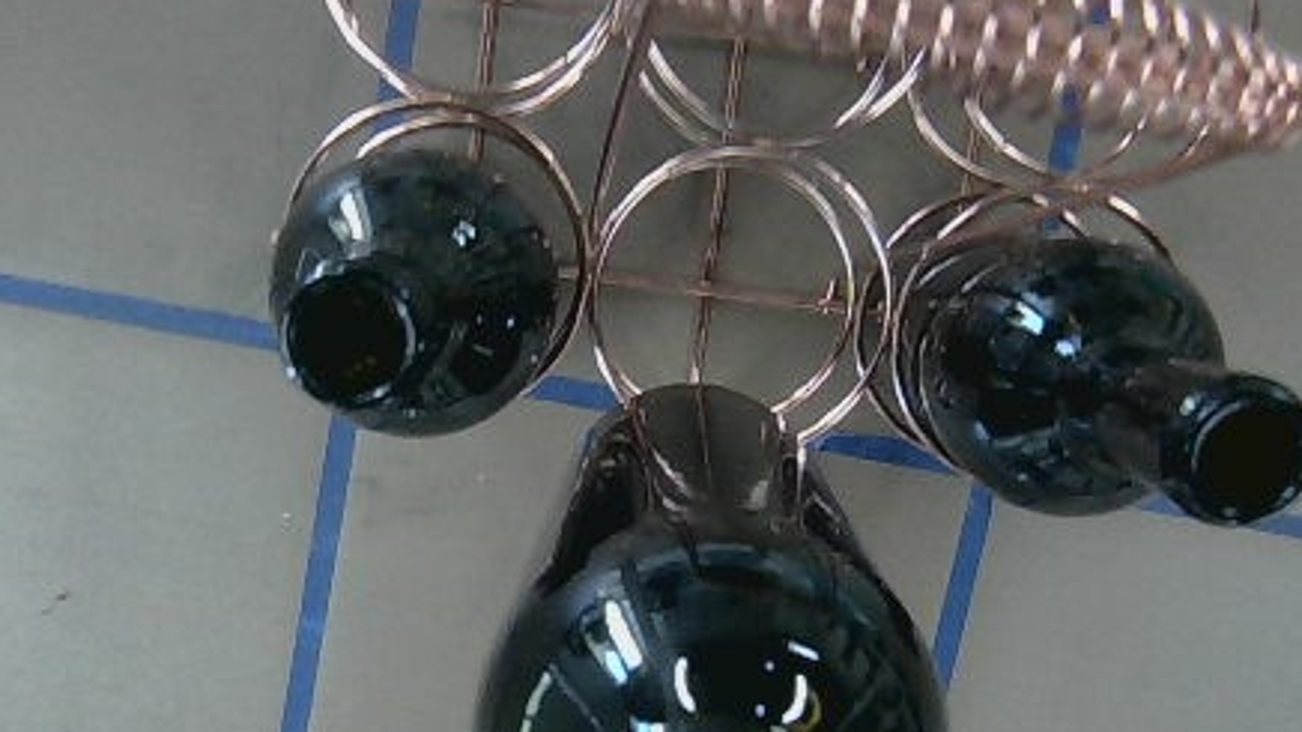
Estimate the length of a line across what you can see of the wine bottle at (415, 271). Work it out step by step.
Actual span ~ 6.9 cm
Edges: (415, 150), (415, 434)
Span in pixels = 434 - 150 = 284 px
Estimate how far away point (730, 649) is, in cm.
18.8
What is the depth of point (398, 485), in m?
0.510
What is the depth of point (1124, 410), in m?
0.293
